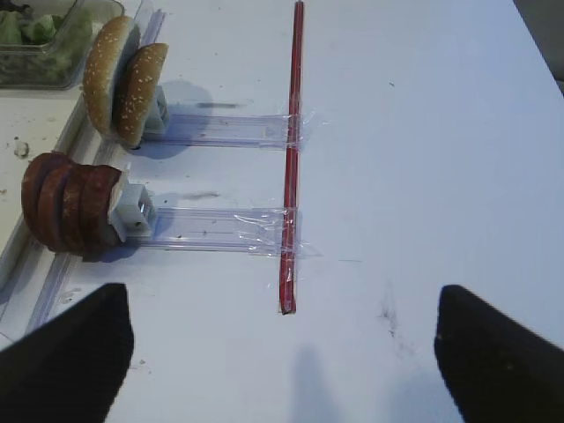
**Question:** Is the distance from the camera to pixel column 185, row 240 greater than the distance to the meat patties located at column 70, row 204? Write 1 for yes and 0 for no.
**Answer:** 1

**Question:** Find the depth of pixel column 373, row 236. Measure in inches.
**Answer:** 13.1in

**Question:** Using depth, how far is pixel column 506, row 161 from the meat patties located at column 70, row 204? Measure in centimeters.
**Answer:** 34.8cm

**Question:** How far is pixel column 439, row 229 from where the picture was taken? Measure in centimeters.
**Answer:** 33.7cm

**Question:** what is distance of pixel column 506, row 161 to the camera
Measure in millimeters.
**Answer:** 379mm

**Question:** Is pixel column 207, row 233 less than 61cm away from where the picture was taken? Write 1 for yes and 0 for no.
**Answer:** 1

